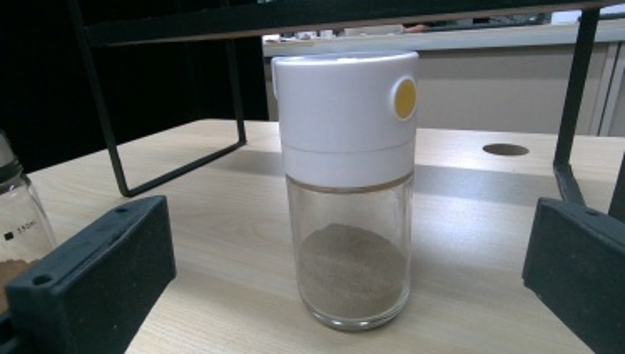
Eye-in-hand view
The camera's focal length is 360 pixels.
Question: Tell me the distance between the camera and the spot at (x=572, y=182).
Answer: 40.0 centimeters

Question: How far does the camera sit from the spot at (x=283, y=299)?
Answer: 24.9 centimeters

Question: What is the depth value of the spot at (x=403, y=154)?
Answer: 18.9 centimeters

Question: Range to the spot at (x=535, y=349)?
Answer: 19.7 centimeters

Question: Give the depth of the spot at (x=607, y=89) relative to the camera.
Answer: 136.7 centimeters

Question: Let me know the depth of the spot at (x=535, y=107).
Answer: 150.7 centimeters

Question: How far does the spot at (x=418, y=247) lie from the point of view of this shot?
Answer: 30.1 centimeters

